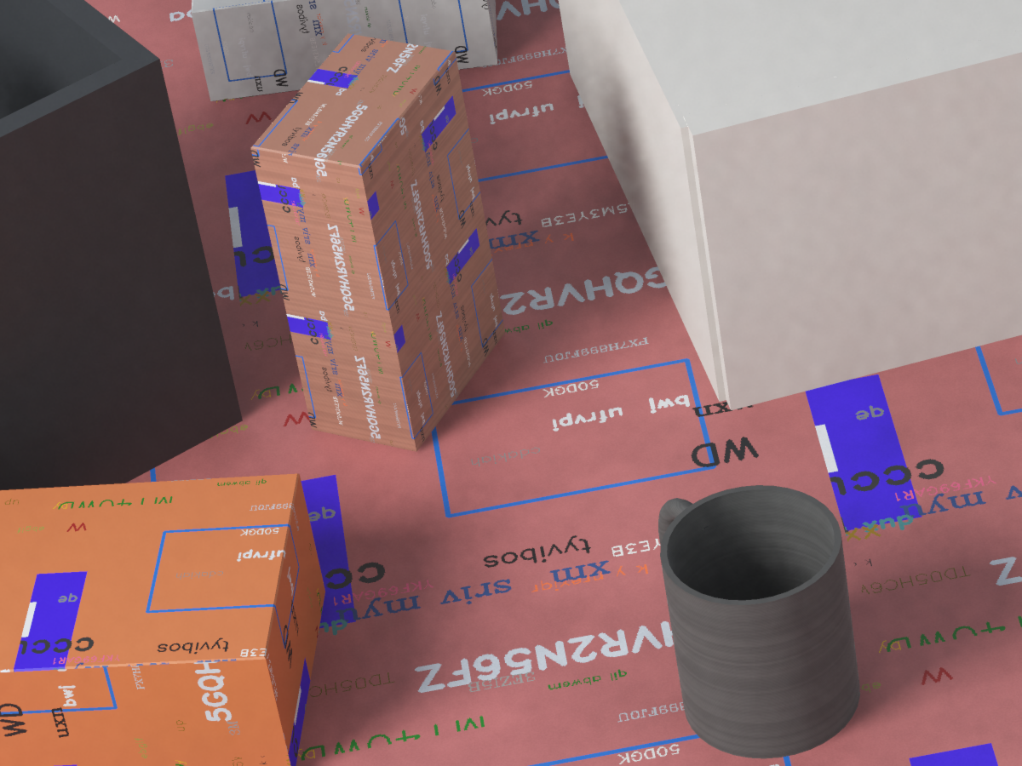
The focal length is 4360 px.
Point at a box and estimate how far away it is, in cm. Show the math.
Location: (380, 240)
Endpoints: (342, 40), (415, 450)
Span in the image = sqrt((415 - 342)**2 + (450 - 40)**2) = 416 px
Actual span ~ 20.3 cm
Distance = focal length * actual span / span in the image = 4360 * 20.3 / 416 = 212.8 cm
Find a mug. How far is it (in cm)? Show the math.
Location: (766, 647)
Endpoints: (672, 633), (850, 610)
Span in the image = sqrt((850 - 672)**2 + (633 - 610)**2) = 179 px
Actual span ~ 7.9 cm
Distance = focal length * actual span / span in the image = 4360 * 7.9 / 179 = 192.4 cm
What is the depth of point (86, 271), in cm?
207.6
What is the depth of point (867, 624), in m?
2.00
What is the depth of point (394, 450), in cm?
214.3
